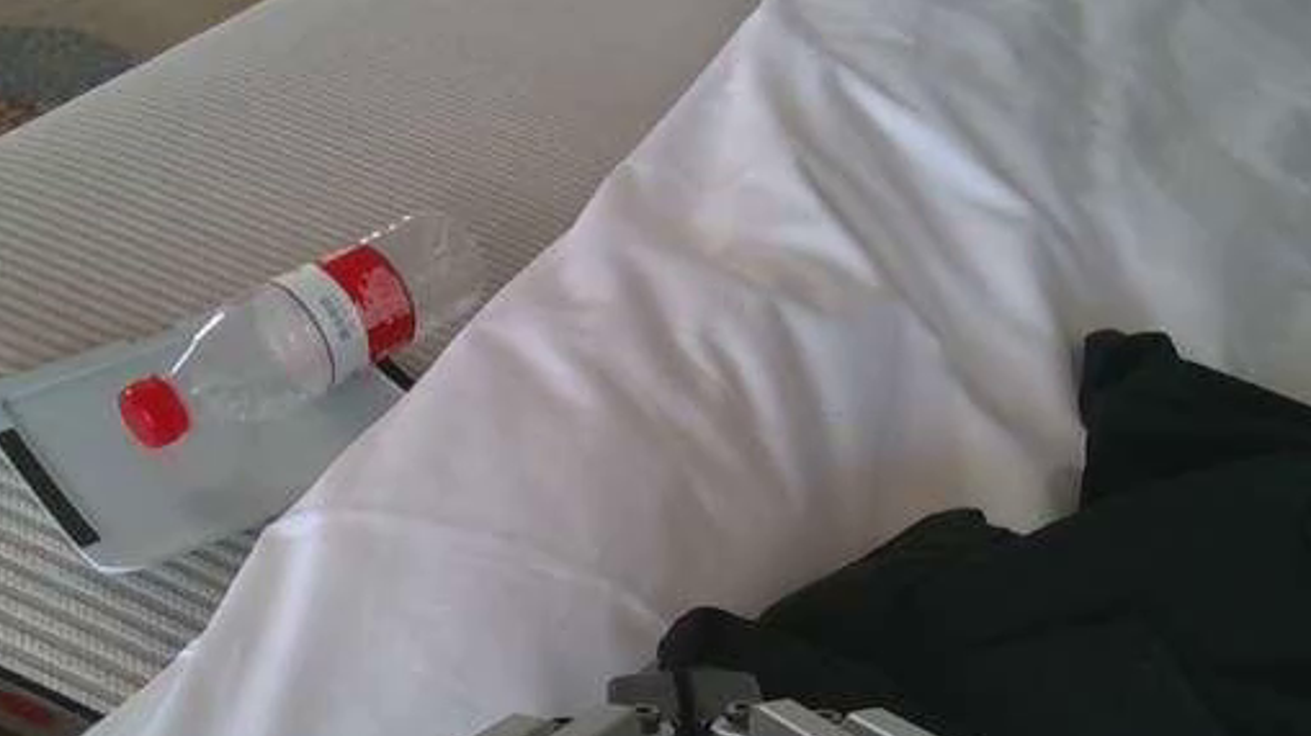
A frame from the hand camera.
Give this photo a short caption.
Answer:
Bottle beside white and black fabric
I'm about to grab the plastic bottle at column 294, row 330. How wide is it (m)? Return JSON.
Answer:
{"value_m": 0.059}
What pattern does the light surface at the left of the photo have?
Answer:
Thin parallel stripes
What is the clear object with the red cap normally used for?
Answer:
It is normally used for holding water or another drink.
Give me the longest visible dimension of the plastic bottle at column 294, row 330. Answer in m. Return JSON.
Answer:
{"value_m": 0.211}
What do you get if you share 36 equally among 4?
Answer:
Sharing 36 equally among 4 gives 9 each.
